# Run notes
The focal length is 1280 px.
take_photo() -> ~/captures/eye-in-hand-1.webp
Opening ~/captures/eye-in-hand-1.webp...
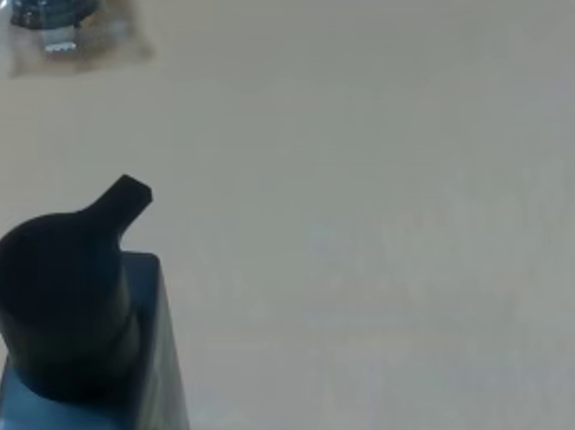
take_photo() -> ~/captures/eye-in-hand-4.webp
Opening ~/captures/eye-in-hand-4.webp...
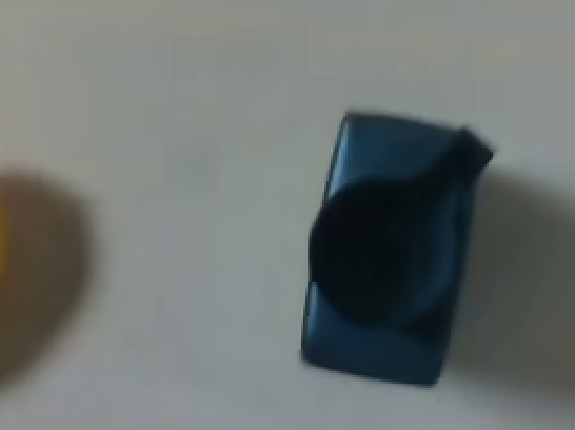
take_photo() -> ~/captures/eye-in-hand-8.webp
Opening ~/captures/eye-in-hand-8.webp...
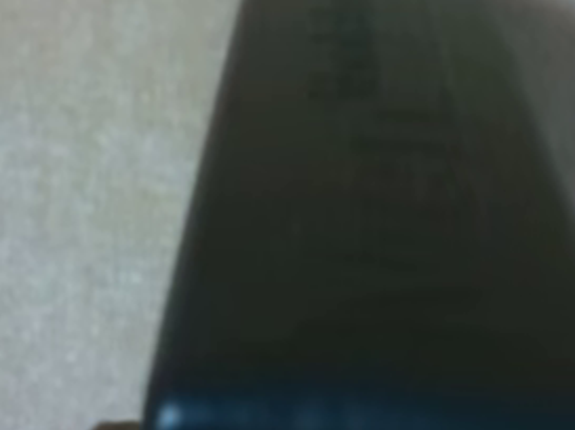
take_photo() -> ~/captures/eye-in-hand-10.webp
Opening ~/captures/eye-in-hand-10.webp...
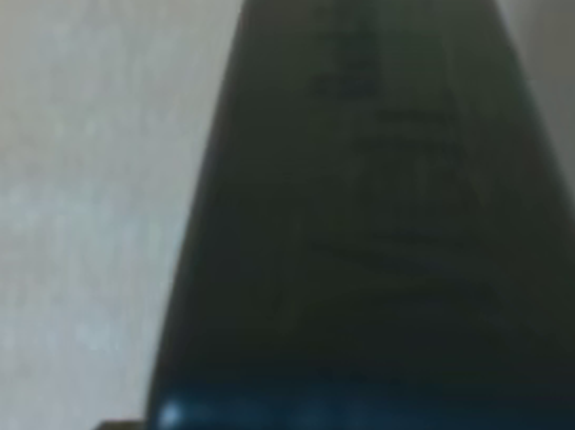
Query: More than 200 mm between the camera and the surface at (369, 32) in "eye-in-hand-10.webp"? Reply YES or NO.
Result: NO
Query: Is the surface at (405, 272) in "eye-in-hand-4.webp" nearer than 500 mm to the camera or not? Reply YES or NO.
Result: YES
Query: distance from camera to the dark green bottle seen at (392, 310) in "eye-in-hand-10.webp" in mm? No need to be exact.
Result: 95 mm
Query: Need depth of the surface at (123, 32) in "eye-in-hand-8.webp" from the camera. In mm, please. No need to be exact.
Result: 172 mm
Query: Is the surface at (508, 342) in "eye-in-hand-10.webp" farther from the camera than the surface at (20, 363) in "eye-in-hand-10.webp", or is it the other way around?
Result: the surface at (20, 363) in "eye-in-hand-10.webp"
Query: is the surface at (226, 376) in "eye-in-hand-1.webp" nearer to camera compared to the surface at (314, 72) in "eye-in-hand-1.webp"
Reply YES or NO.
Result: YES
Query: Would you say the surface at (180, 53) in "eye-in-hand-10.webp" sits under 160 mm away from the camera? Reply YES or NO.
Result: NO
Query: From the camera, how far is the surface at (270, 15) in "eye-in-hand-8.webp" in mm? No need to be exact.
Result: 150 mm
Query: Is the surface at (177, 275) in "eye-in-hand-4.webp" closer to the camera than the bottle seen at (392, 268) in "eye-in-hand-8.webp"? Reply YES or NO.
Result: NO
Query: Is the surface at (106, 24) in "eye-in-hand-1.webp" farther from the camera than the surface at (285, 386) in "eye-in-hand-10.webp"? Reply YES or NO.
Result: YES
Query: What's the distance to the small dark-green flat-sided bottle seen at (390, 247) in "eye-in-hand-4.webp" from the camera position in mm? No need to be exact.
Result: 267 mm
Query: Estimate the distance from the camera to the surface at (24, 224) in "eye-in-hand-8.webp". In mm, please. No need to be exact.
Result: 185 mm
